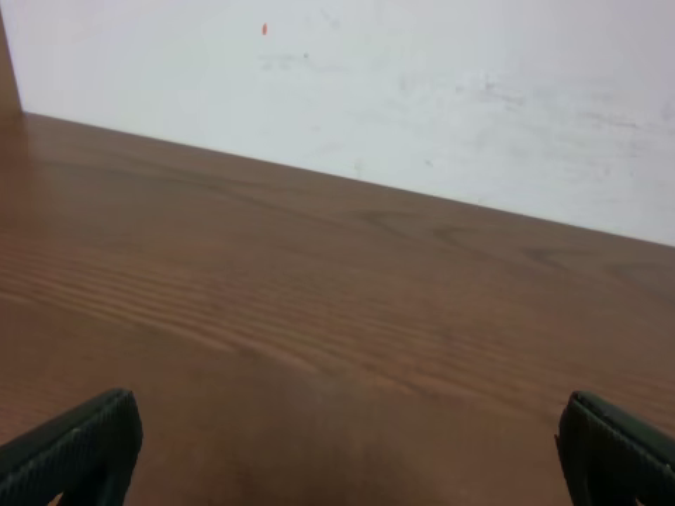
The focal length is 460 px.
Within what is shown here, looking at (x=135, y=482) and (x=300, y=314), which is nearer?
(x=135, y=482)

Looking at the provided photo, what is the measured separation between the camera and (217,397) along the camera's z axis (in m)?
0.300

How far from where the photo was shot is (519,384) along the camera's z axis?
13.63 inches

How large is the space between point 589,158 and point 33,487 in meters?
0.622

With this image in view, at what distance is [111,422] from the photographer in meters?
0.086

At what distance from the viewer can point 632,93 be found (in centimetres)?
51.1

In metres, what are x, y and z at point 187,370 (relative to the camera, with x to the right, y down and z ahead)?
(-0.103, 0.081, 0.316)

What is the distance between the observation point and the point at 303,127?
1.975ft

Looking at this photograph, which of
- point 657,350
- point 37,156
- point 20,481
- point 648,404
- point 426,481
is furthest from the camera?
point 37,156

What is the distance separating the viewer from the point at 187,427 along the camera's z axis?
0.278 m

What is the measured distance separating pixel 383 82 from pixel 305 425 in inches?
16.55

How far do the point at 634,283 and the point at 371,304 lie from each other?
316 mm

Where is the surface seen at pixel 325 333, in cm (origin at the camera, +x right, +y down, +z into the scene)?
(-0.9, 6.4, 36.4)

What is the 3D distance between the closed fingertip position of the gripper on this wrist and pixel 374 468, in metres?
0.202

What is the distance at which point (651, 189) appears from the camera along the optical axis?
0.559 meters

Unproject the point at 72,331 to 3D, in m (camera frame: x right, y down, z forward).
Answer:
(-0.191, 0.056, 0.331)

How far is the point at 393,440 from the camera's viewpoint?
0.950 ft

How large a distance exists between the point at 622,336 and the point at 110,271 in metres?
0.462

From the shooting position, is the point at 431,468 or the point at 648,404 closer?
the point at 431,468

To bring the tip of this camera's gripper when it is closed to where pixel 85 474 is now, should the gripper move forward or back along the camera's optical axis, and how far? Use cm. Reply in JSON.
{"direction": "back", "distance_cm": 1.7}

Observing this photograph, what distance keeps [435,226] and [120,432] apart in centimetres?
48.7

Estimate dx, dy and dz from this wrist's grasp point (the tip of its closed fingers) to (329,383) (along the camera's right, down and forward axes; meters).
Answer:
(-0.006, 0.058, 0.227)

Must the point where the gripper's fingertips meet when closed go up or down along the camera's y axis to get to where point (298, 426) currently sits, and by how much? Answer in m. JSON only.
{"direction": "down", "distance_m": 0.076}

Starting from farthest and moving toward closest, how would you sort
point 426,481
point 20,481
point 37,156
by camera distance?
point 37,156
point 426,481
point 20,481

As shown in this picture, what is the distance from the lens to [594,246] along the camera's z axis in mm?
561

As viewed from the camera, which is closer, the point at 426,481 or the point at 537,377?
the point at 426,481

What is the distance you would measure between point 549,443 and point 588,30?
1.431ft
